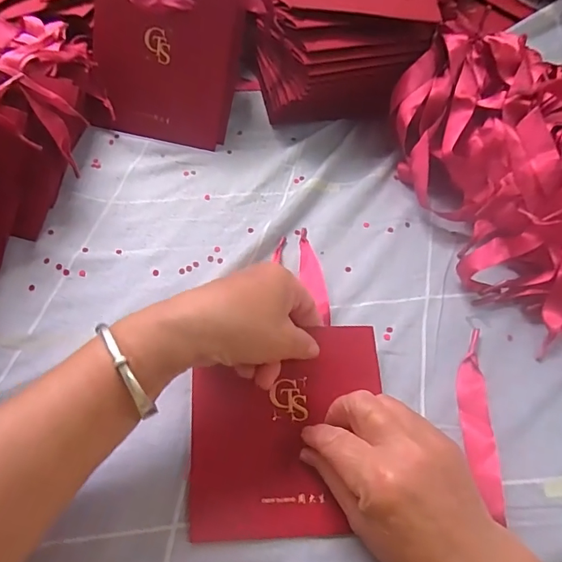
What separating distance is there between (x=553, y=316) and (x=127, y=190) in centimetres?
39.3

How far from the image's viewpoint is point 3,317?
0.34 meters

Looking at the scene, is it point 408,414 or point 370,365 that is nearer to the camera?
point 408,414

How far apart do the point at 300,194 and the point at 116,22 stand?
25.0 centimetres

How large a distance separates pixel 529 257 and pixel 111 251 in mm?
374

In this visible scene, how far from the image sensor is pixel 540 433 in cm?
33.3

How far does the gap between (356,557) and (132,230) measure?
1.029ft

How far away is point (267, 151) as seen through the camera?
1.549 feet

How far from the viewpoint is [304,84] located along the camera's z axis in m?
0.44

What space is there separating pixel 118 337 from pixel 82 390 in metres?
0.03

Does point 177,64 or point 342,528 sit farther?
point 177,64

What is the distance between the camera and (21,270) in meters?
0.37

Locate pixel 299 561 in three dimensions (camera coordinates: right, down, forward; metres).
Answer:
(0.011, 0.174, 0.271)

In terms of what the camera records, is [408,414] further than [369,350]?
No

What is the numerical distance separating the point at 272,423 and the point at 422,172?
271mm

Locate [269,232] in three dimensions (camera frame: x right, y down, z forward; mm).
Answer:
(-11, -43, 399)

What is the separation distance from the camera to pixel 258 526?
280 millimetres

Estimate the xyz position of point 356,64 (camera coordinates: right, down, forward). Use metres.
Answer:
(0.073, -0.210, 0.444)

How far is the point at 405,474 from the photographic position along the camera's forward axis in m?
0.24

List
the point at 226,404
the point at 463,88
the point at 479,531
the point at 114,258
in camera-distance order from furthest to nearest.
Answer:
the point at 463,88
the point at 114,258
the point at 226,404
the point at 479,531

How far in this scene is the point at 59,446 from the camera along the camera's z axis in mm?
209

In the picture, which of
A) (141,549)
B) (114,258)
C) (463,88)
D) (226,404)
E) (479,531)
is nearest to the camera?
(479,531)

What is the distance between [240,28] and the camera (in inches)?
17.72
